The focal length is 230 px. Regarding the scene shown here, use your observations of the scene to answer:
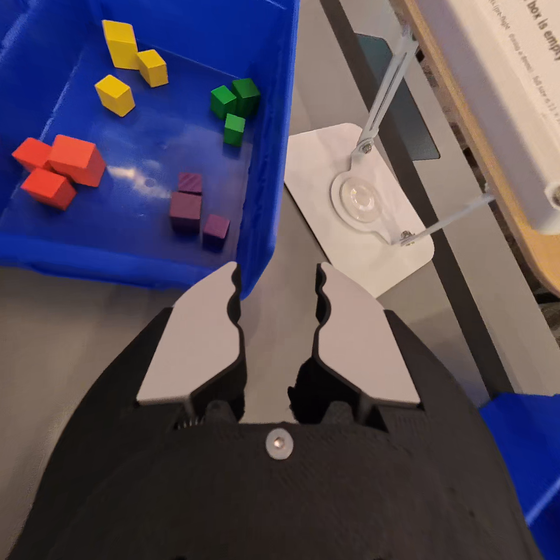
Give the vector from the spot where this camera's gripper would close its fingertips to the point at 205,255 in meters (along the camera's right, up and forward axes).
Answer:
(-0.071, 0.015, 0.083)

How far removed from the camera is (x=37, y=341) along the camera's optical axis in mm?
174

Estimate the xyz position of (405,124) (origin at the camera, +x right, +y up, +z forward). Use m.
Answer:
(0.207, 0.255, 0.386)

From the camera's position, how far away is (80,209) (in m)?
0.203

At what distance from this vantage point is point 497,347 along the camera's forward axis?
0.324 metres

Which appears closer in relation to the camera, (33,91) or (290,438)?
(290,438)

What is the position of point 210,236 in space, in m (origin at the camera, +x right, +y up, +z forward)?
(-0.064, 0.039, 0.215)

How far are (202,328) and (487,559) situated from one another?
8.0 cm

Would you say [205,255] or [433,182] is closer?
[205,255]

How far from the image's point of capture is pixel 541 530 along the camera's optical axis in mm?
270

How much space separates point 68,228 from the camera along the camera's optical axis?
197mm

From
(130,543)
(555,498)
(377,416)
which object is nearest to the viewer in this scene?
(130,543)

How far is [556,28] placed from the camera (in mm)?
125

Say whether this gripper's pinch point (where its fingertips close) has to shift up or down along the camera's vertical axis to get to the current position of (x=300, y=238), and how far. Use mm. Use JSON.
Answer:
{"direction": "up", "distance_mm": 39}

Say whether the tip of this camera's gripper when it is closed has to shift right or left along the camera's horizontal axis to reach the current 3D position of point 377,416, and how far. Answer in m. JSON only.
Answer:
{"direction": "right", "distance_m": 0.025}

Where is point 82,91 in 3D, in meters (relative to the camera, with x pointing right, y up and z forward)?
(-0.193, 0.184, 0.229)

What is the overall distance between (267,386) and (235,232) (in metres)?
0.154

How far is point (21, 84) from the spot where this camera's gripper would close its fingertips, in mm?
250

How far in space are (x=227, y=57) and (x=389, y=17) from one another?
0.416 metres

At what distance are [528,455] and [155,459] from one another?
0.292 metres

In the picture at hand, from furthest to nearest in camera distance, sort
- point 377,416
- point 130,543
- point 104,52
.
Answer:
point 104,52, point 377,416, point 130,543

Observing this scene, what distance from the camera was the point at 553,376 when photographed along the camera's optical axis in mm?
345

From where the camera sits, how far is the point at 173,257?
217 millimetres

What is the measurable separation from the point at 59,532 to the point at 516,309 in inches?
20.02

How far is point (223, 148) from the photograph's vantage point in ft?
0.866

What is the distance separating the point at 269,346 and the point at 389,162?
0.321 meters
